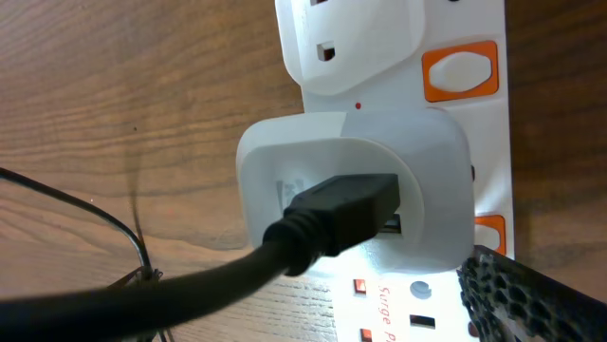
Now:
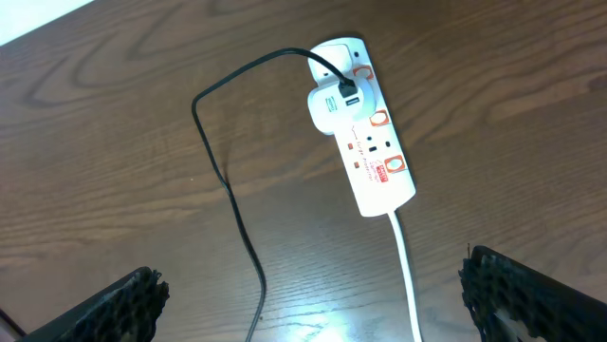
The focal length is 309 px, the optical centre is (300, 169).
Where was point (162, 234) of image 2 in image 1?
[66, 262]
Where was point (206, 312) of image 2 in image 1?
out of view
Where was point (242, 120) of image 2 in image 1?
[157, 115]
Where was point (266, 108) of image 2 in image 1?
[201, 102]
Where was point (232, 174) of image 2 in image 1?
[143, 214]
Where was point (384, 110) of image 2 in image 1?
[500, 214]
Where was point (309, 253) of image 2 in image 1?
out of view
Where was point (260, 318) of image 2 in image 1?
out of view
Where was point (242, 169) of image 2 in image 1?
[157, 213]
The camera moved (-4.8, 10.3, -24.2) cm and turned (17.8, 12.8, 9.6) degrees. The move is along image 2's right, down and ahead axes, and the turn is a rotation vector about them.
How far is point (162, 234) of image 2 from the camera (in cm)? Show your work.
Same point in image 1: (66, 262)
Lens distortion: small
Without the rotation = (66, 262) rotated by (-17.8, -12.8, -9.6) degrees = (-103, 497)
Parallax in x = -103 − 162 = -265 px
Pixels from centre = -103 − 300 = -403 px
Depth = (focal length × move right − pixels from centre × move ahead) ÷ parallax = (309 × (-4.8) − (-403) × (-24.2)) ÷ (-265) = (-1483.2 − 9752.6) ÷ (-265) = -11235.8 ÷ (-265) = 42.4 cm
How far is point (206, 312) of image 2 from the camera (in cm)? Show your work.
Same point in image 1: out of view, so can't triangulate
Depth ≈ 40.3 cm
